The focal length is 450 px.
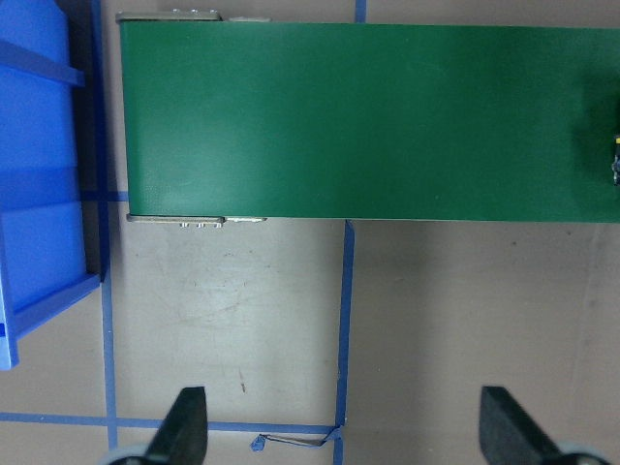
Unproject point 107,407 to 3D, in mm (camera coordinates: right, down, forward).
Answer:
(-216, 182, 472)

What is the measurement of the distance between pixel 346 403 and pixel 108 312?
0.858 feet

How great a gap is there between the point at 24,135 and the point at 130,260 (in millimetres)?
150

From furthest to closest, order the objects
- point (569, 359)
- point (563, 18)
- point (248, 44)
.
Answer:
1. point (569, 359)
2. point (563, 18)
3. point (248, 44)

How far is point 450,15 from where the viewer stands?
0.405m

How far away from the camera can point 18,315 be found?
0.328 metres

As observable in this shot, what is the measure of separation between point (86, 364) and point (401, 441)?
13.34 inches

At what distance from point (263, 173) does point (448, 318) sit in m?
0.239

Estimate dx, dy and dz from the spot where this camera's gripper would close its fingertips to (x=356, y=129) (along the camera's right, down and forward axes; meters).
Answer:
(0.022, -0.141, 0.197)

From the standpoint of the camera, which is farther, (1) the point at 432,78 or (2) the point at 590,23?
(2) the point at 590,23

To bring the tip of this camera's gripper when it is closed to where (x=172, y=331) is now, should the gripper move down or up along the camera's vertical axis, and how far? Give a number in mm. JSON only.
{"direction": "down", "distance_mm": 42}

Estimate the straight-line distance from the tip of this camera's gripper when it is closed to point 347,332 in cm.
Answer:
30.0

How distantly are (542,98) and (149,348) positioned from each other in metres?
0.427

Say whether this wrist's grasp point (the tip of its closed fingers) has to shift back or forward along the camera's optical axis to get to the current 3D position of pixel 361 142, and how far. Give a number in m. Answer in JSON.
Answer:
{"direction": "forward", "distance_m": 0.199}

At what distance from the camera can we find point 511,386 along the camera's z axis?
18.29 inches

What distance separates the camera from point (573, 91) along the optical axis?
352mm

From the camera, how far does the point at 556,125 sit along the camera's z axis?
356mm

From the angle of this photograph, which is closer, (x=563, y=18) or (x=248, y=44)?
(x=248, y=44)

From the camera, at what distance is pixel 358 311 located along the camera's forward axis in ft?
1.484

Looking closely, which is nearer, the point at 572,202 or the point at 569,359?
the point at 572,202

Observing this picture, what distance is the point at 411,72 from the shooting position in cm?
35.0

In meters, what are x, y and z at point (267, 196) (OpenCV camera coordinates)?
(-0.036, -0.031, 0.365)

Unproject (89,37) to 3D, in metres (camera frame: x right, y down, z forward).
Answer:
(-0.204, -0.180, 0.410)

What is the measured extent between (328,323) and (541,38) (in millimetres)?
309

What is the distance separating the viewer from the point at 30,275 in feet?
1.156

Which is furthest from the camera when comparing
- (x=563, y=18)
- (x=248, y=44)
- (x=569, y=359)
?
(x=569, y=359)

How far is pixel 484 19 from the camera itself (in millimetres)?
405
